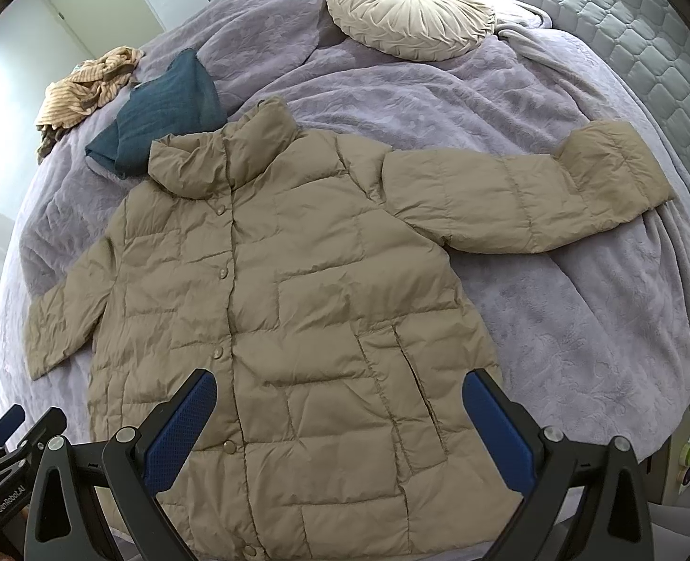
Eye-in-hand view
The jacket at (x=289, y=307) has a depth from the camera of 0.299 meters.
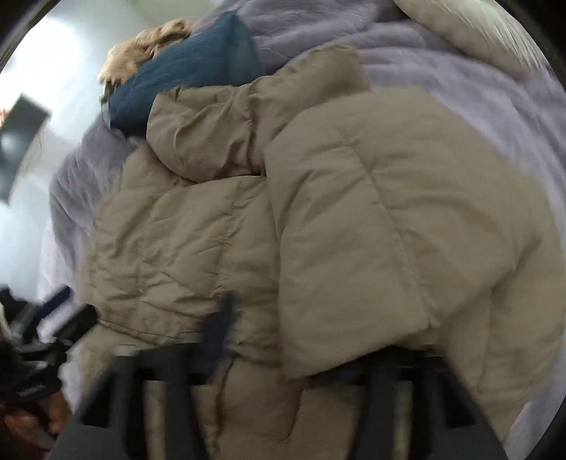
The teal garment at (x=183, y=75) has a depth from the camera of 0.209 meters.
